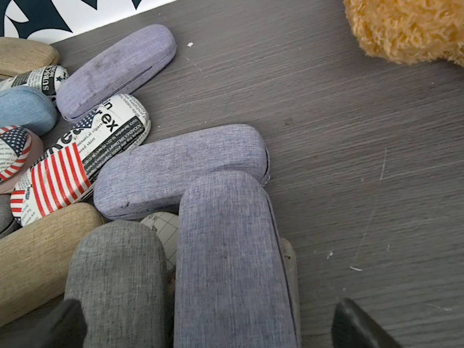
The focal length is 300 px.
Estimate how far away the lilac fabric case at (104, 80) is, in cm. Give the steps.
Actual span ≈ 15.4 cm
Edge pixels: (59, 110), (172, 36)
Apparent span = sqrt((172 - 59)^2 + (110 - 36)^2) = 135 px
Distance from the camera = focal length * actual span / apparent span = 300 * 15.4 / 135 = 34.2 cm
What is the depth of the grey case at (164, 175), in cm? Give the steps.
Actual span ≈ 15.3 cm
Edge pixels: (94, 195), (265, 147)
Apparent span = sqrt((265 - 94)^2 + (195 - 147)^2) = 178 px
Distance from the camera = focal length * actual span / apparent span = 300 * 15.3 / 178 = 25.8 cm
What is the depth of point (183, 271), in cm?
16.9
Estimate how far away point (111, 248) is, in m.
0.18
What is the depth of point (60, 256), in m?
0.24
